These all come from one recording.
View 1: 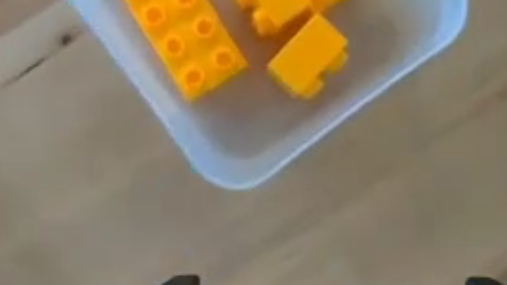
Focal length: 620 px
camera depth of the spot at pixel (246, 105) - 30.6 cm
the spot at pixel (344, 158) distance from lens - 30.7 cm
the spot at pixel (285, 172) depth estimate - 30.6 cm
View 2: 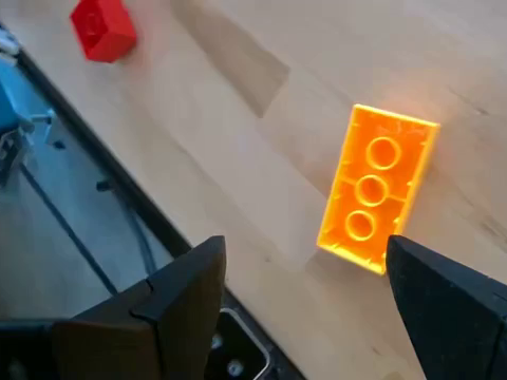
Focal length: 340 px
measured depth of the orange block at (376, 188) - 13.6 cm
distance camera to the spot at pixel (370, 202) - 13.7 cm
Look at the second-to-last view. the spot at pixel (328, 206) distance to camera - 30.6 cm
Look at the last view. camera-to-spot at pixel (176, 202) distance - 23.7 cm
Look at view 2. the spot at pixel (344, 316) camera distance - 17.8 cm
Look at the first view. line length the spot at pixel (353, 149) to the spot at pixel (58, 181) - 14.5 cm
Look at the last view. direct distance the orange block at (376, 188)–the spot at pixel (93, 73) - 22.9 cm
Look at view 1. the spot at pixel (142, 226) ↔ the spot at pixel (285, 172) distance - 7.5 cm
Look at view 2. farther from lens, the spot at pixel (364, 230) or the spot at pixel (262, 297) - the spot at pixel (262, 297)
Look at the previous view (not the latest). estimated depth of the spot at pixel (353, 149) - 30.7 cm
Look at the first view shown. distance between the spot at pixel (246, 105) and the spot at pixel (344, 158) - 5.5 cm
